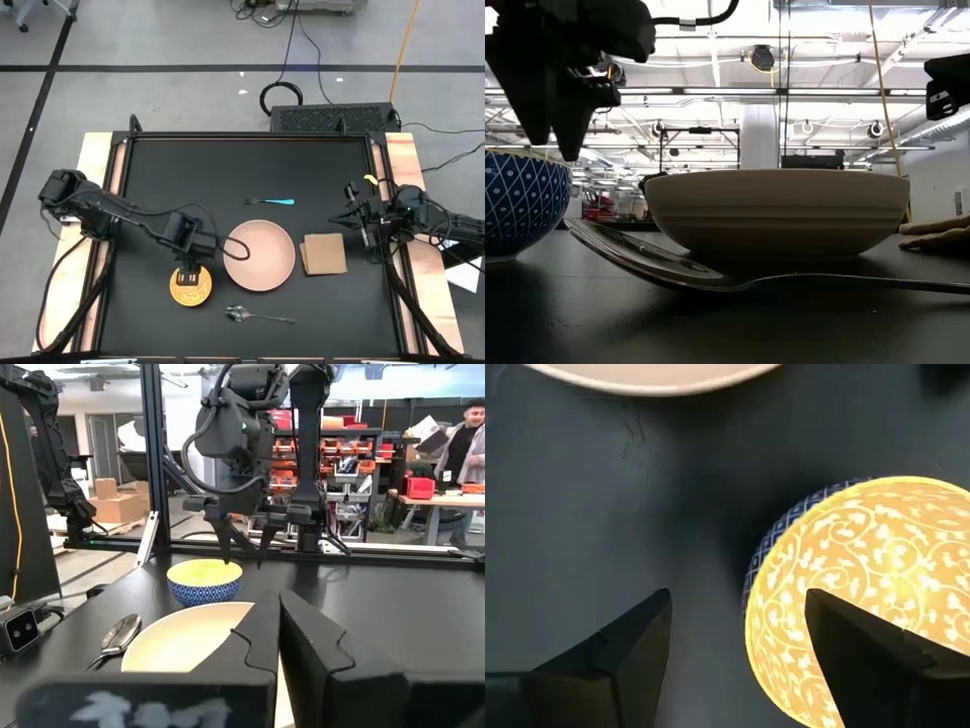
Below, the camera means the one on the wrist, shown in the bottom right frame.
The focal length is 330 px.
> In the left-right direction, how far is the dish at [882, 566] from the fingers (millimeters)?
84 to the right
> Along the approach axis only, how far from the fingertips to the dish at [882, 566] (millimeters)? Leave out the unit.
69
